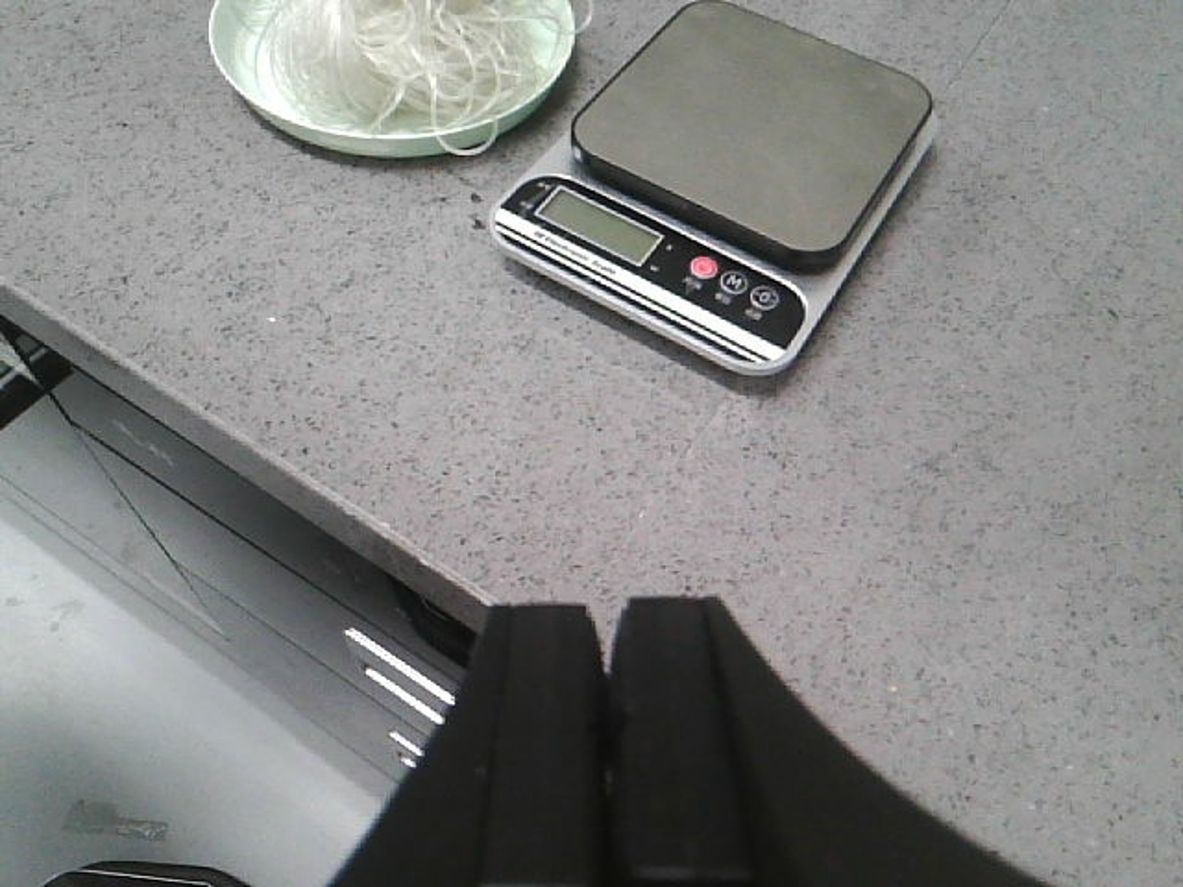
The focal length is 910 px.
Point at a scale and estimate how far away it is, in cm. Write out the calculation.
Position in the image: (712, 194)
Opposite edges: (598, 95), (858, 258)
Apparent size = sqrt((858 - 598)^2 + (258 - 95)^2) = 307 px
Actual size ≈ 14.1 cm
Distance = focal length * actual size / apparent size = 910 * 14.1 / 307 = 41.8 cm
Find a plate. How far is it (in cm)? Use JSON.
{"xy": [557, 47], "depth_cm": 47.2}
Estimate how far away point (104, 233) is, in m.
0.404
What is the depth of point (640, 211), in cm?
40.5
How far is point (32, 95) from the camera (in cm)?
44.9
